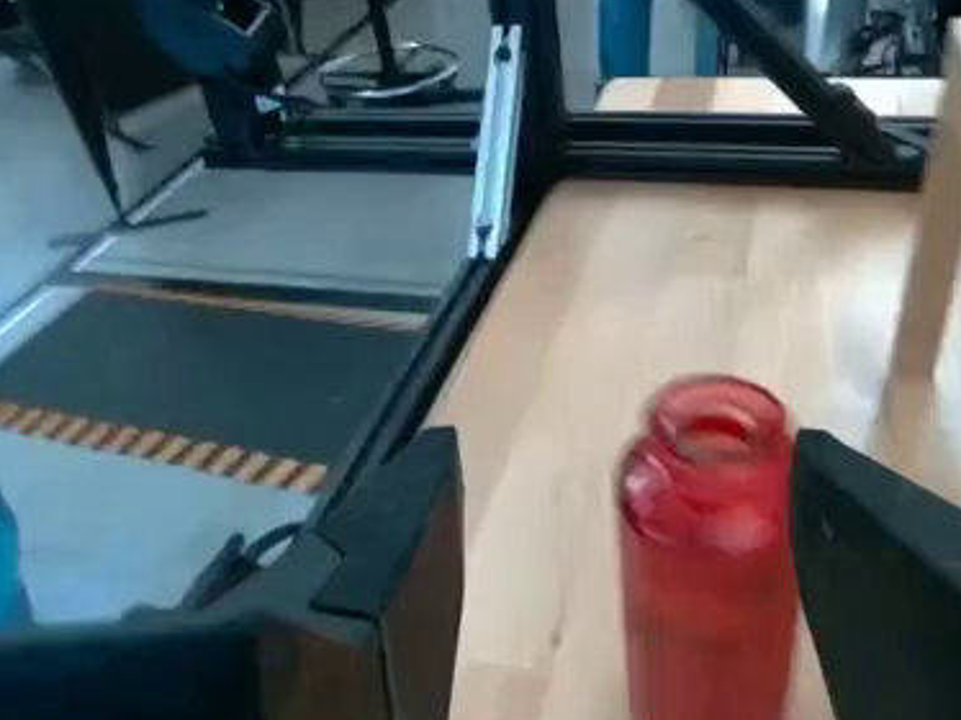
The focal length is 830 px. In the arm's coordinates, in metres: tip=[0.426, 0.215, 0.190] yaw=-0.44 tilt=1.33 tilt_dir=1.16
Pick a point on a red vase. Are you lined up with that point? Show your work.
Red vase: pixel (710, 585)
Where the gripper would land if lowered straight down: below the picture
Gap right in the picture ≈ 0.018 m
Gap up in the picture ≈ 0.057 m
Picture right, in the arm's axes = (cos(yaw), sin(yaw)) = (cos(-0.44), sin(-0.44)) = (0.905, -0.426)
Picture up, in the arm's axes = (-sin(yaw), cos(yaw)) = (0.426, 0.905)
Move = gap right · picture right + gap up · picture up = 0.018 · (0.905, -0.426) + 0.057 · (0.426, 0.905) = (0.041, 0.044) m
New position = tip + move = (0.426, 0.215) + (0.041, 0.044) = (0.467, 0.259) m
Distance to move = √(0.041² + 0.044²) = 0.060 m
Lined up (within 0.02 m)? 0.060 ≥ 0.02, so no
